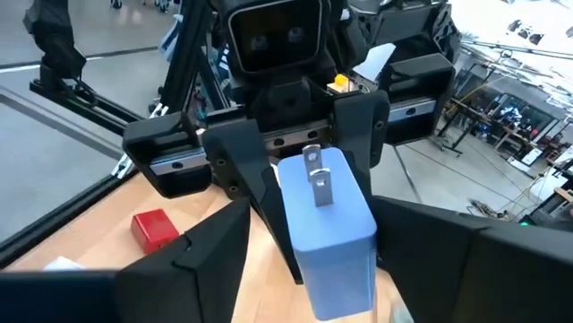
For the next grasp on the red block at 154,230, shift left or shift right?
Easy: left.
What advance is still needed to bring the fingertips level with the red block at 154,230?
About 25.4 centimetres along the axis.
